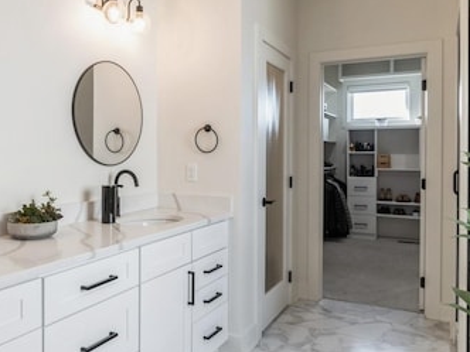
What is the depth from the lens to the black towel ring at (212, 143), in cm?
287.7
